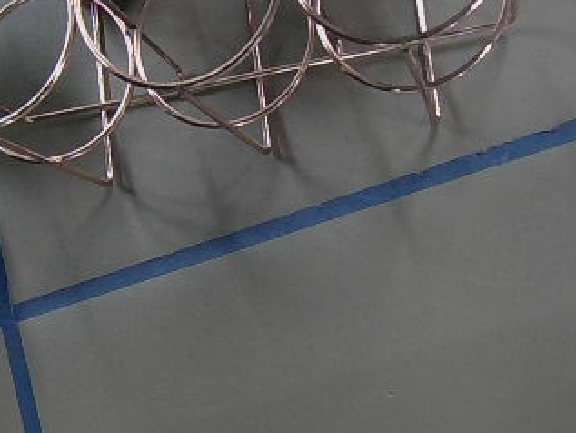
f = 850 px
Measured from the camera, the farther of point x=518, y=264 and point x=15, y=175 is point x=15, y=175.
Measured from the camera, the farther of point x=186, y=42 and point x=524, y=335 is point x=186, y=42.
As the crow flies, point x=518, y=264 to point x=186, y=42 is 21 centimeters.
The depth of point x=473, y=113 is 42 centimeters.
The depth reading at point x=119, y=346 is 44 centimeters.
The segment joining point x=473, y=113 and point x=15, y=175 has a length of 25 centimeters.
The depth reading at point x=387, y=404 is 40 centimeters.
